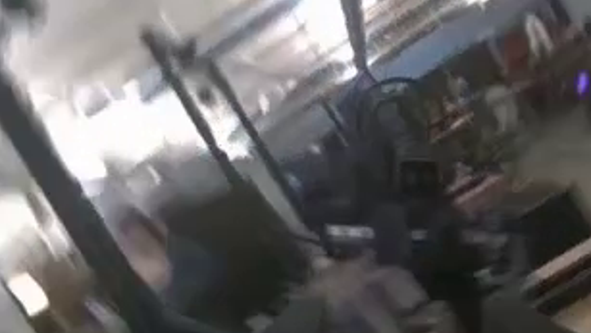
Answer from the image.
What depth would a depth sensor at the camera report for the spot at pixel column 251, row 258?
a: 2.3 metres
b: 1.2 metres
Answer: a
Can you tell how far the spot at pixel column 260, row 307 is from the camera?
a: 1.5 metres
b: 2.3 metres
Answer: b
Let me know the depth of the spot at pixel column 310, row 118.
a: 3.8 metres
b: 2.6 metres
c: 8.0 metres
d: 5.5 metres
Answer: a
Please give distance of the spot at pixel column 251, row 258 from the spot at pixel column 81, row 70.
a: 0.9 metres
b: 1.8 metres
Answer: b
In this picture, how far from the camera is the spot at pixel column 224, row 268?
a: 4.2 metres
b: 2.2 metres
c: 14.9 metres
d: 7.9 metres
Answer: b
I need to know: is the spot at pixel column 547, row 8 nearer the camera than the spot at pixel column 70, row 118 is?
a: Yes
b: No
Answer: b
Distance, the spot at pixel column 224, row 268 to the spot at pixel column 547, row 8?
a: 1.7 metres
b: 3.3 metres
c: 6.6 metres
Answer: b
